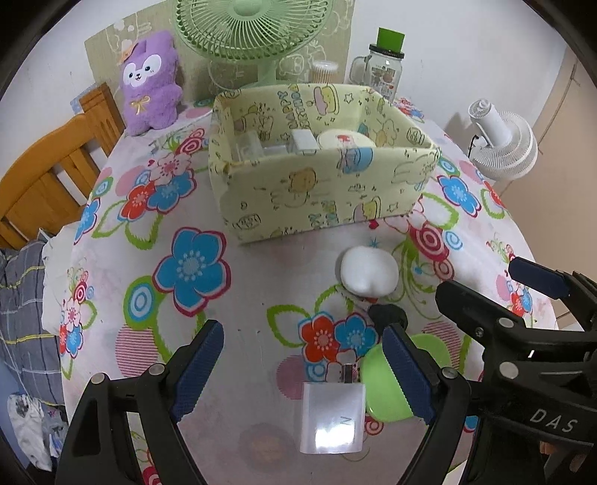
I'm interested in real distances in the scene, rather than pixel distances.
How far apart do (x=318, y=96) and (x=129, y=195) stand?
28.9 centimetres

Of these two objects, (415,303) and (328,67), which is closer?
(415,303)

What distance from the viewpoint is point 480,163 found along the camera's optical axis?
53.4cm

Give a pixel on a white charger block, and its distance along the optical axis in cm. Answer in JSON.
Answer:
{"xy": [333, 417], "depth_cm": 13.2}

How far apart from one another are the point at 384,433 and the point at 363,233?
0.645 ft

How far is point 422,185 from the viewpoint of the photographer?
0.654 ft

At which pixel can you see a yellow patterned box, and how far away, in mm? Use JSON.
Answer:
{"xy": [317, 186], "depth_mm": 164}

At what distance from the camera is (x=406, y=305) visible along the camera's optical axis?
0.198 meters

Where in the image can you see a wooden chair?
(49,179)

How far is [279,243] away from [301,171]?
0.091 metres

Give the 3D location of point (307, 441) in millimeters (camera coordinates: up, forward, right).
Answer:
(-126, 124, 4)

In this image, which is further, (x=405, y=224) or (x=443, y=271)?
(x=405, y=224)

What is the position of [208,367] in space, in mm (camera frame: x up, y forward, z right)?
(-48, 90, -42)

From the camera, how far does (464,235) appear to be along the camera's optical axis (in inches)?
9.48

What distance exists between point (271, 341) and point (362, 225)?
0.489 feet

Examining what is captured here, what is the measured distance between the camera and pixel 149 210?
239 millimetres

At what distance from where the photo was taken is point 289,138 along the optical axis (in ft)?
0.891

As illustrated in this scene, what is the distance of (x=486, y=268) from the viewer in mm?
220

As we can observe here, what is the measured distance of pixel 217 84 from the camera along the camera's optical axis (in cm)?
37.2

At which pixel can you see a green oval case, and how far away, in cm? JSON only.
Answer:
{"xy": [384, 384], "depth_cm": 15.8}

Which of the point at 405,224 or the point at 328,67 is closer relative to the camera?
the point at 405,224
